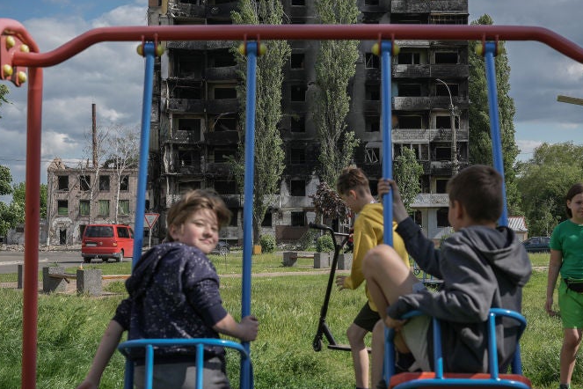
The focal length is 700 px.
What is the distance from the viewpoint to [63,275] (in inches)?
602

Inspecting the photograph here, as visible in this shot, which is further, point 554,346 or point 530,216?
point 530,216

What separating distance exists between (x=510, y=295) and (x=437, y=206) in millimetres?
48533

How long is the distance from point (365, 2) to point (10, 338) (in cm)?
5049

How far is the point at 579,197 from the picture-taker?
17.4 ft

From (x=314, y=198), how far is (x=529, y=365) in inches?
1218

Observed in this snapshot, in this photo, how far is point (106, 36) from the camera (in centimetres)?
386

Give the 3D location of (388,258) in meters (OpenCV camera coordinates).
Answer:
(0.43, 0.28, 3.10)

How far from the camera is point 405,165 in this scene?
1684 inches

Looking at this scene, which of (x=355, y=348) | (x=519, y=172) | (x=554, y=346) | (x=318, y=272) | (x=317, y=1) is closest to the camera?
(x=355, y=348)

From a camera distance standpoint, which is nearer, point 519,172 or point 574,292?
point 574,292

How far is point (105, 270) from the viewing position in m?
23.6

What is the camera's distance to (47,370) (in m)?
5.75

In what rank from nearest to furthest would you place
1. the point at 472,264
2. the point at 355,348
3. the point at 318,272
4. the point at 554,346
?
the point at 472,264 < the point at 355,348 < the point at 554,346 < the point at 318,272

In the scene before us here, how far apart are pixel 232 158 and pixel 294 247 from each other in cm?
757

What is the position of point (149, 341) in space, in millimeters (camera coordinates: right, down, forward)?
(-563, 584, 2784)

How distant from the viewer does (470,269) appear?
282 cm

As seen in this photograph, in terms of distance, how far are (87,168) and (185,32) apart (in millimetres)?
70179

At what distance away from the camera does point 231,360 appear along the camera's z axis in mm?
6489

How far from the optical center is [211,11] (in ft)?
170

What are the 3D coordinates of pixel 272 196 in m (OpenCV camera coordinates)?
(-1.27, 0.15, 46.48)

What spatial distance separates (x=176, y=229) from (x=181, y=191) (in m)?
50.3

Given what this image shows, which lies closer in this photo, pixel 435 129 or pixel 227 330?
pixel 227 330
